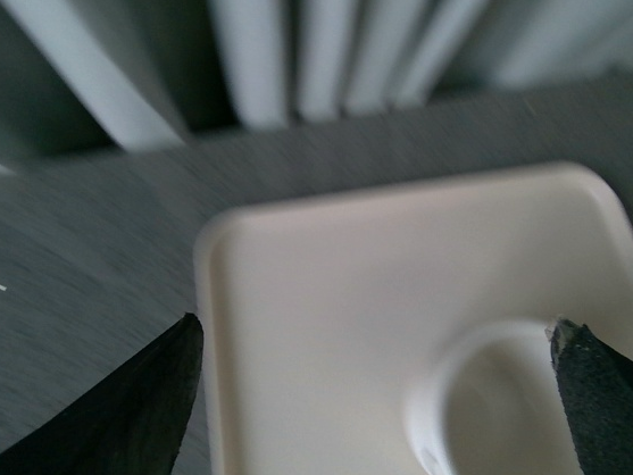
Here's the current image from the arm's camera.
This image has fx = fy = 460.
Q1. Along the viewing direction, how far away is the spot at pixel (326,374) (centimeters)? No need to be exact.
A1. 28 cm

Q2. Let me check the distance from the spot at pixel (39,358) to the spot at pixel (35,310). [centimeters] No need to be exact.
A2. 3 cm

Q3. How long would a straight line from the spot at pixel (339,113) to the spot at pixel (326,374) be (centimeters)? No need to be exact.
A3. 18 cm

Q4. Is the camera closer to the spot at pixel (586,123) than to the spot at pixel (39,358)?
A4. no

